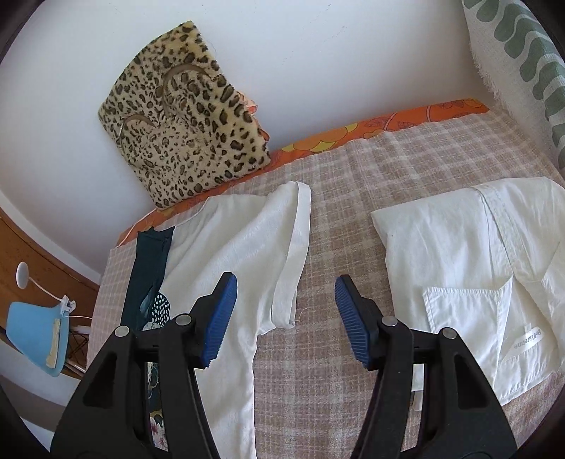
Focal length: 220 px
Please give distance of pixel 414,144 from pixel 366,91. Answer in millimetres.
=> 201
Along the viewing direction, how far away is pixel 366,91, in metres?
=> 0.377
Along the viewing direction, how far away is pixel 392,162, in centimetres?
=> 26.3
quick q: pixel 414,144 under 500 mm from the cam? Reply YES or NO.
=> YES
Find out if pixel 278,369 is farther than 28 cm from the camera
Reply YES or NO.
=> NO
